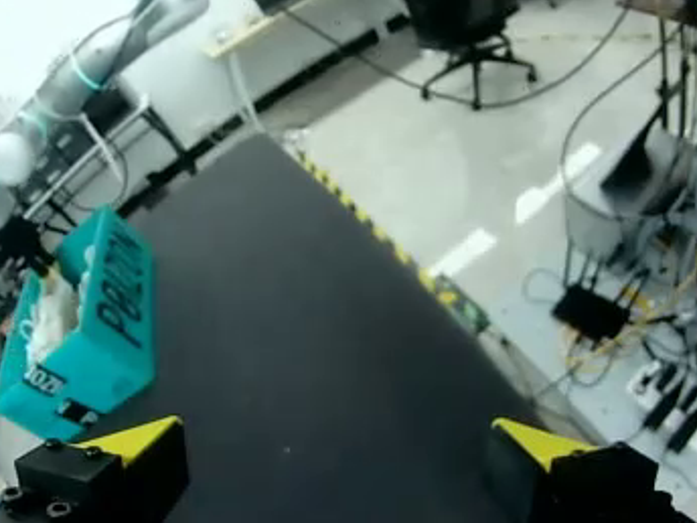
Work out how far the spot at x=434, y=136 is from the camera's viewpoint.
Around 81.2 inches.

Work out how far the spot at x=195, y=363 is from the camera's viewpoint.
Around 23.4 inches.

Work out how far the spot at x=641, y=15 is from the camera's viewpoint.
Around 81.3 inches.

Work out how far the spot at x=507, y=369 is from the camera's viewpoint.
Around 44.3 inches.

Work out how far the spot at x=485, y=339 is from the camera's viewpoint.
Around 48.6 inches.

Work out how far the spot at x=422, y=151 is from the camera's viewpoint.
Around 79.6 inches.

